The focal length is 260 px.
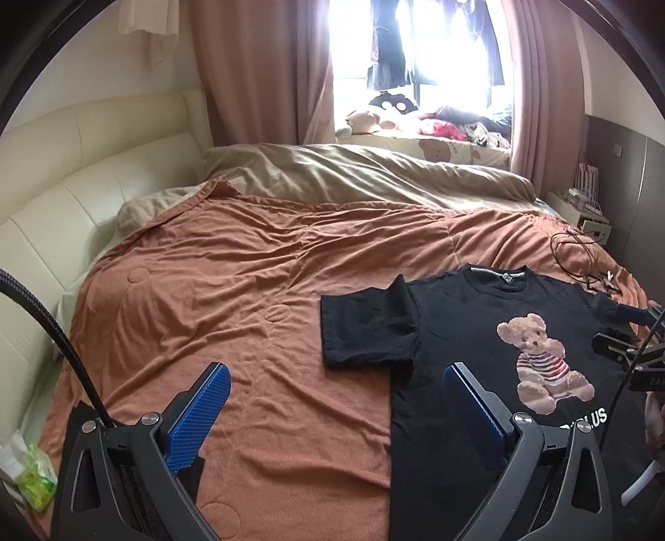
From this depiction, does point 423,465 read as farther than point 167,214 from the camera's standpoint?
No

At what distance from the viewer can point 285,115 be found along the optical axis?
3.548 ft

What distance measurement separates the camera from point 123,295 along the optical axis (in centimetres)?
37.9

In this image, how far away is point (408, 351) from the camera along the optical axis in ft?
1.20

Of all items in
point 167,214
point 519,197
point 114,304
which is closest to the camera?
point 114,304

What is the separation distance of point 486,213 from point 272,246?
0.66 metres

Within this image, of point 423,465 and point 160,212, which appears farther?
point 160,212

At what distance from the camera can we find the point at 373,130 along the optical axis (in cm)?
121.7

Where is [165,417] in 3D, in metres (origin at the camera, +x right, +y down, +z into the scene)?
(-0.058, 0.045, 0.067)

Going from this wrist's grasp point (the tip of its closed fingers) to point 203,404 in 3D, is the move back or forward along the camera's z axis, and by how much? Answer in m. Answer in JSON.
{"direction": "back", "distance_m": 0.045}

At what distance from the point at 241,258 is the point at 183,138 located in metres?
0.93

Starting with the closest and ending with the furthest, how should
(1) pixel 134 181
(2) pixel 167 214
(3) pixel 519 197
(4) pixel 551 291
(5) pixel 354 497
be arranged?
(5) pixel 354 497 < (4) pixel 551 291 < (2) pixel 167 214 < (1) pixel 134 181 < (3) pixel 519 197

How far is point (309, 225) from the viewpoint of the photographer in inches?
27.67

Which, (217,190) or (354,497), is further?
(217,190)

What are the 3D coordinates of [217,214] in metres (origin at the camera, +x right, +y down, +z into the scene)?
(-0.326, -0.212, 0.651)

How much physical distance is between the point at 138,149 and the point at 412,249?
107.1 cm

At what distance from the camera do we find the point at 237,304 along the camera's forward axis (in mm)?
483

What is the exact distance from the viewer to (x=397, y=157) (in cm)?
92.5

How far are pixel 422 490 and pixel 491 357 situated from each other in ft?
0.78

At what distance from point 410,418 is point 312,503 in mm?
162

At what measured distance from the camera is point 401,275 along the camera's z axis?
19.48 inches

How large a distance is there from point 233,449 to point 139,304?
323mm

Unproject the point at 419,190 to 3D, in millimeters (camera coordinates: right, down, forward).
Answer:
(316, -360, 844)

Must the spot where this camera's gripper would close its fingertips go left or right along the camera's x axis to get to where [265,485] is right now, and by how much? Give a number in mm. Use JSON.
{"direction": "left", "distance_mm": 79}

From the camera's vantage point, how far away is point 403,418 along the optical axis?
28.9 cm

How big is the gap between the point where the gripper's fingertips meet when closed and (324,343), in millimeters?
278

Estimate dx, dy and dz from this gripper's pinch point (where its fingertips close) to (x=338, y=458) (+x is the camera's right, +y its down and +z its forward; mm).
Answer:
(7, 165, 125)
